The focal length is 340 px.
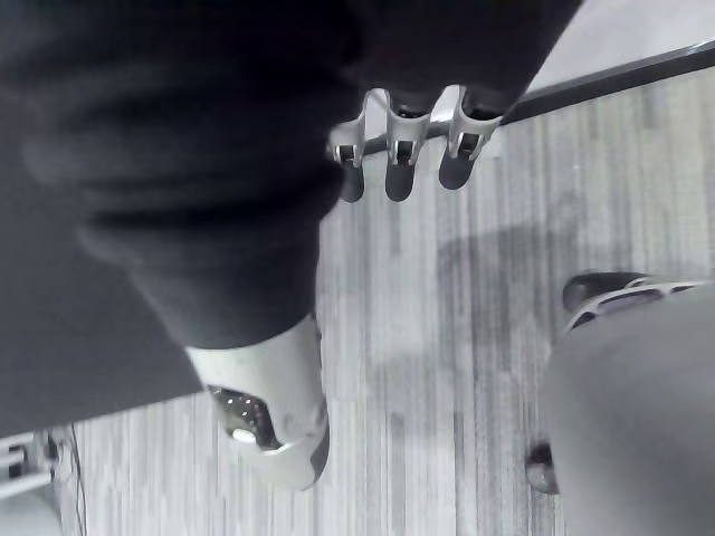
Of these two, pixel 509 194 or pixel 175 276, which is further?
pixel 509 194

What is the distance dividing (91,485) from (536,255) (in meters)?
1.75

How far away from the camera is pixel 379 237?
0.73 metres

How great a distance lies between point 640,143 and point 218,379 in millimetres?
712

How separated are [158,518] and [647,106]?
1610 mm

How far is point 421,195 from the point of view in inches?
27.12

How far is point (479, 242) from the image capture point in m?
0.63

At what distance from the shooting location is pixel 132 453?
1.19 metres

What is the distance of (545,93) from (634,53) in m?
0.12

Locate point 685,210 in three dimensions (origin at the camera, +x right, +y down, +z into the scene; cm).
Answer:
(50.4, -10.5, 50.0)

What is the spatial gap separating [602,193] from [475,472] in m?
0.52

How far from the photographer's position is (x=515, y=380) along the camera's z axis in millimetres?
581

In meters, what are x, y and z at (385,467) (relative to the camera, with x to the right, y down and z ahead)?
(0.075, 0.379, 0.684)

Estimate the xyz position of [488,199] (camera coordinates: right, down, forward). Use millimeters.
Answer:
(259, -151, 628)

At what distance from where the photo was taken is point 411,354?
2.208 feet

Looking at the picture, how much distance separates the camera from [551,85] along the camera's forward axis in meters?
0.56

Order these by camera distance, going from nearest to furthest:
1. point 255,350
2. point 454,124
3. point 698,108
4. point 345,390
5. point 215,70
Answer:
point 215,70 < point 255,350 < point 454,124 < point 698,108 < point 345,390

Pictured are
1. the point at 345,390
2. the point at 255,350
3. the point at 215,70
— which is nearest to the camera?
the point at 215,70

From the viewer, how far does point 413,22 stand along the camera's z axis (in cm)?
4.8

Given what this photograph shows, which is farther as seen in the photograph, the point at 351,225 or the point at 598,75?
the point at 351,225

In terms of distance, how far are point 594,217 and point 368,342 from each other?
0.46 m

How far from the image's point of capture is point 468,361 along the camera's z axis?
0.62 metres

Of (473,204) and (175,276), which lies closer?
(175,276)
